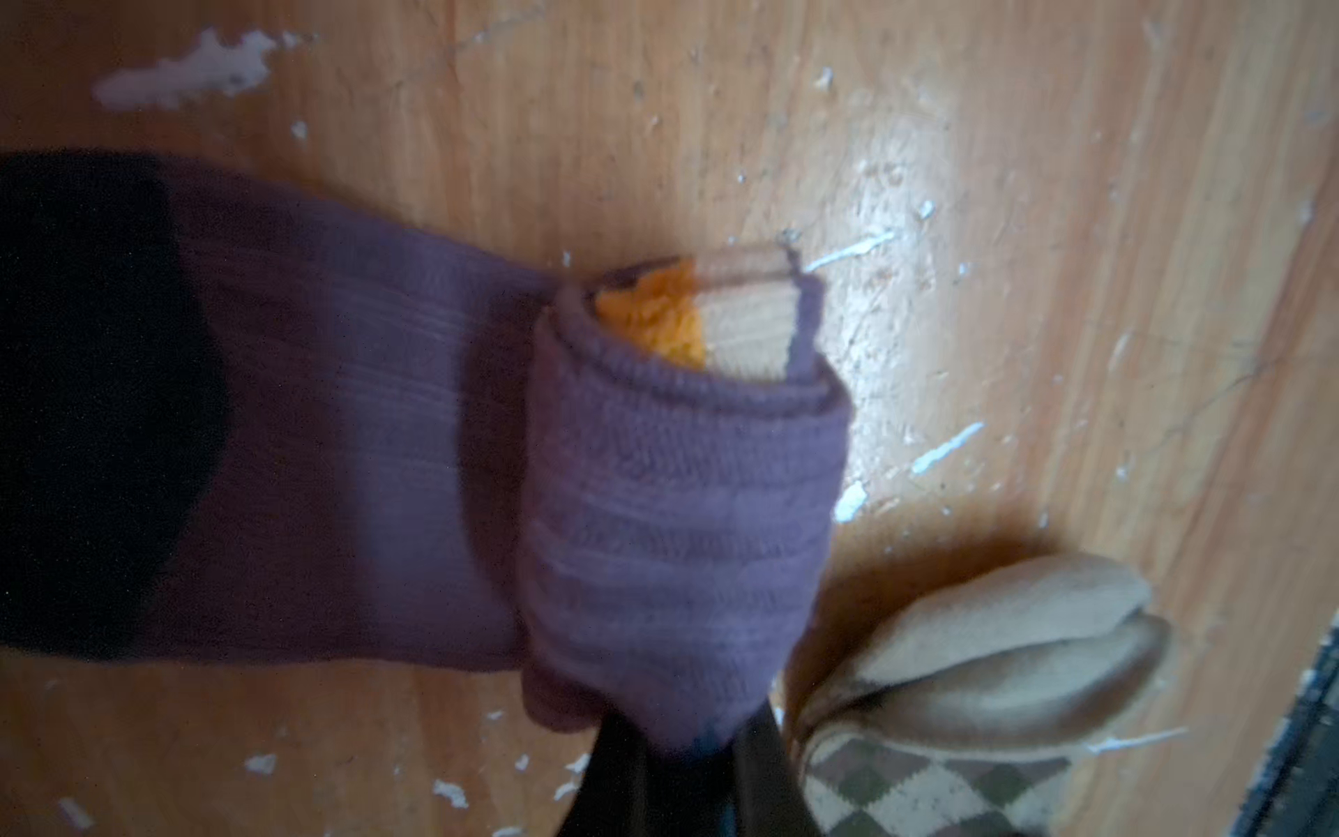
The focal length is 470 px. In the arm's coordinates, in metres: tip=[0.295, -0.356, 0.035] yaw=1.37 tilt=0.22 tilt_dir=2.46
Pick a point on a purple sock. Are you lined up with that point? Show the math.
Purple sock: pixel (347, 434)
Going straight down, the gripper lands at: (666, 602)
Offset right in the image ~ -0.063 m
Offset up in the image ~ 0.044 m
Image right, in the arm's axes = (cos(yaw), sin(yaw)) = (cos(1.37), sin(1.37)) = (0.199, 0.980)
Image up, in the arm's axes = (-sin(yaw), cos(yaw)) = (-0.980, 0.199)
Move = offset right * image right + offset up * image up = -0.063 * (0.199, 0.980) + 0.044 * (-0.980, 0.199) = (-0.056, -0.053) m
New position = tip + move = (0.295, -0.356) + (-0.056, -0.053) = (0.239, -0.409) m
Distance to move = sqrt((-0.056)**2 + (-0.053)**2) = 0.077 m
Lined up (within 0.02 m)? 0.077 >= 0.02, so no
